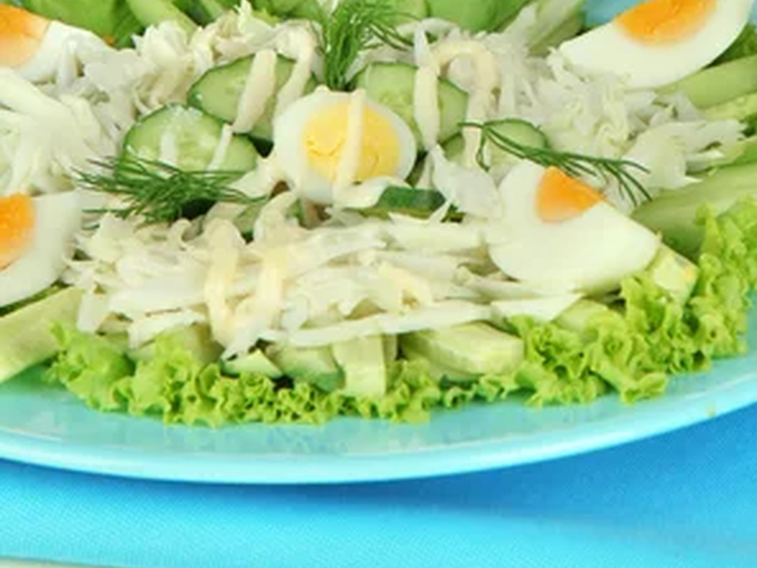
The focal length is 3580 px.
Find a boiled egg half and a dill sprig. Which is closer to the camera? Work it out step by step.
Boiled egg half: pixel (668, 31), depth ≈ 88.7 cm
Dill sprig: pixel (162, 188), depth ≈ 78.4 cm
Depths: 78.4 < 88.7
Answer: dill sprig
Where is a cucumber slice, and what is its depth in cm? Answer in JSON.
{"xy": [750, 185], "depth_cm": 80.2}
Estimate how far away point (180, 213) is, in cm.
78.8
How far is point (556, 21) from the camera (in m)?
0.933
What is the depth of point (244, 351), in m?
0.737
